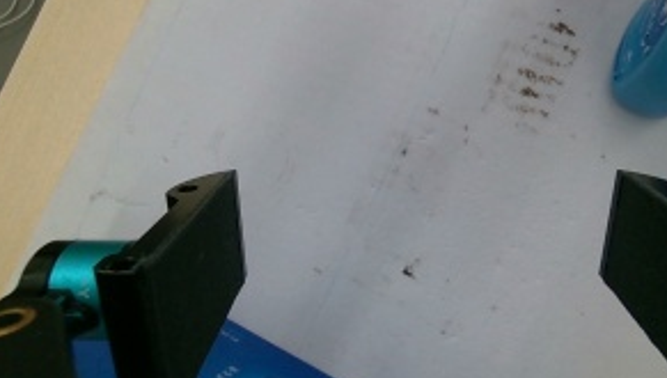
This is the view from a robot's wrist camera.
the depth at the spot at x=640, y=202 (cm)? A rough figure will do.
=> About 9 centimeters
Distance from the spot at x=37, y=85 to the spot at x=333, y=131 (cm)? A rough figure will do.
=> About 24 centimeters
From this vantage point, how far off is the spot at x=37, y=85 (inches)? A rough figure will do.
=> About 16 inches
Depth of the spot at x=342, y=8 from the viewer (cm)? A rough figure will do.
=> About 33 centimeters
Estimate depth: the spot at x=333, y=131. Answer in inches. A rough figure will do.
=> About 13 inches
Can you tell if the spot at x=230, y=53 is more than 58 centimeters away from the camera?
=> No
